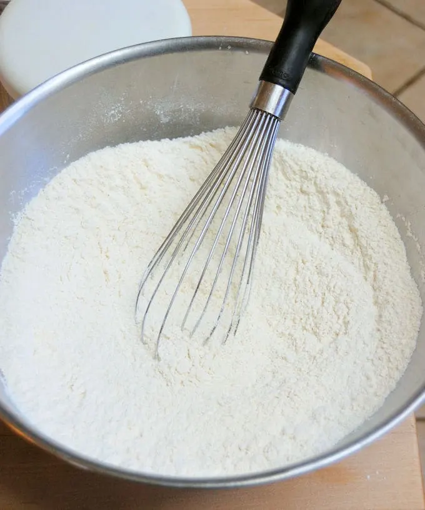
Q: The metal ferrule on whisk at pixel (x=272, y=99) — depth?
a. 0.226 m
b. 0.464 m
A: b
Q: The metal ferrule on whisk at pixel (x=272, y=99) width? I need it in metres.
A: 0.021 m
